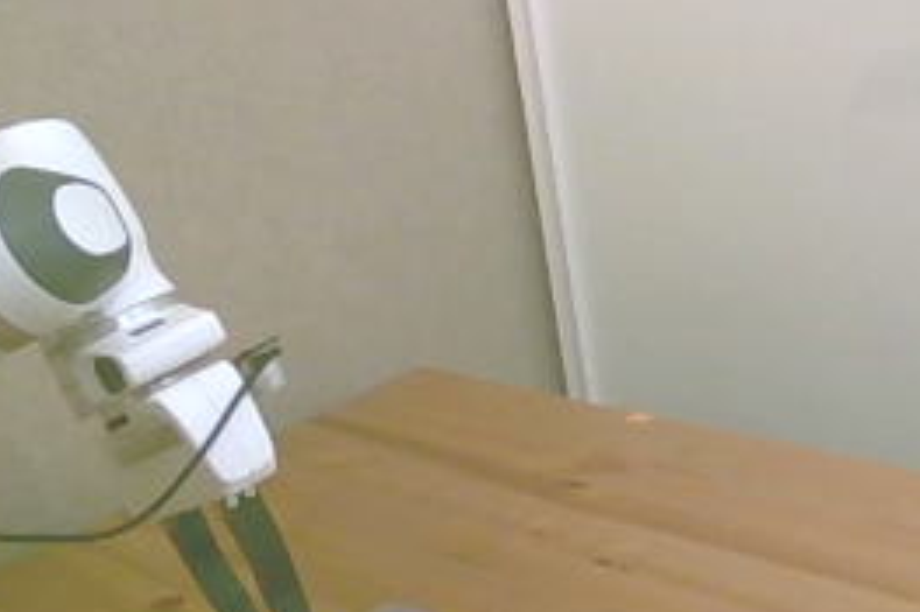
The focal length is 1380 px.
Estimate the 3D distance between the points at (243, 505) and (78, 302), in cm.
15.4
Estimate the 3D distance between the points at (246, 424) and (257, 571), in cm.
9.4
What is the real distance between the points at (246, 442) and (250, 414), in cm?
1.6
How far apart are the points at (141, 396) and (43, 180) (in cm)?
13.5
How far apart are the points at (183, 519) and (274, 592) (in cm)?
10.9
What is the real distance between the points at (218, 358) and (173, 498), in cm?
11.0
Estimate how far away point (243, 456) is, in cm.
78.6
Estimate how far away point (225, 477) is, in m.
0.780
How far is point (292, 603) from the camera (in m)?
0.830
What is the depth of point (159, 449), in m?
0.837
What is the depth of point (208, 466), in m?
0.780
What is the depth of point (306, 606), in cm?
83.5
